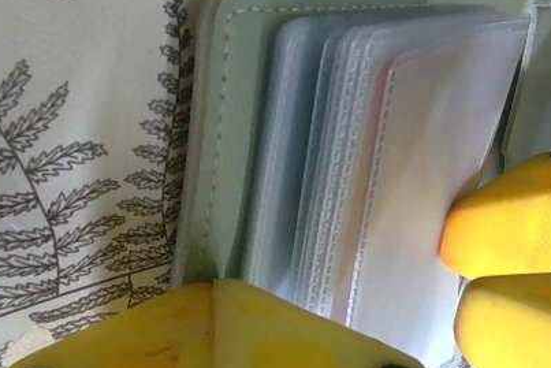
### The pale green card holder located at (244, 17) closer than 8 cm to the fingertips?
yes

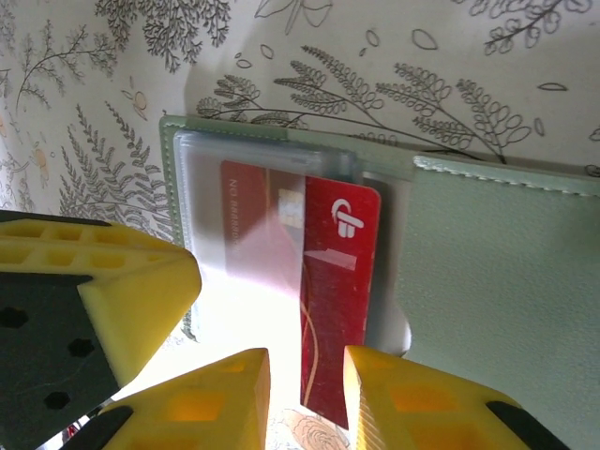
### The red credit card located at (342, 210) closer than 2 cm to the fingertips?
no

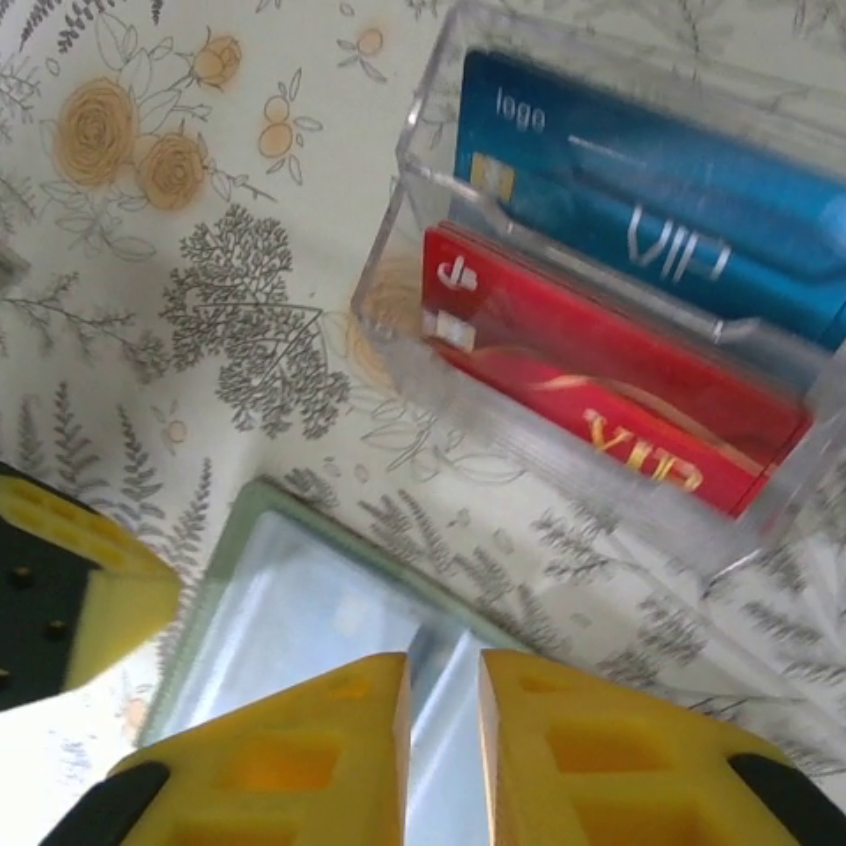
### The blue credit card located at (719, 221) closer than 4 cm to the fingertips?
no

